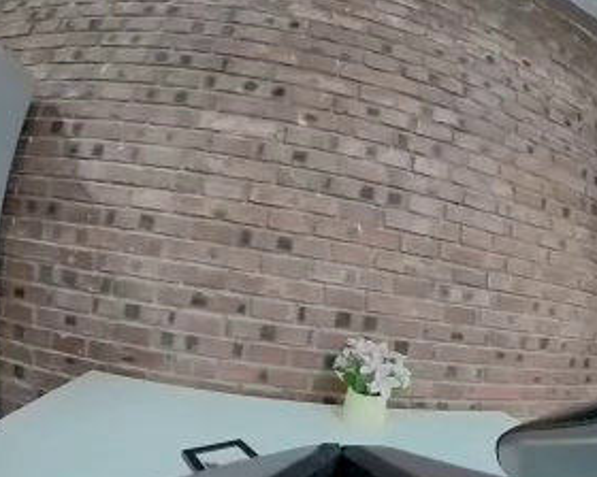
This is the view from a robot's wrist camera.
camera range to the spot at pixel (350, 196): 0.85 m.
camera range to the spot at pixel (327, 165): 0.85 m.
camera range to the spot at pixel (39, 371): 0.73 m.
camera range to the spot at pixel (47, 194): 0.79 m.
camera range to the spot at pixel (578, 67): 1.00 m.
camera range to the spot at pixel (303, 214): 0.83 m.
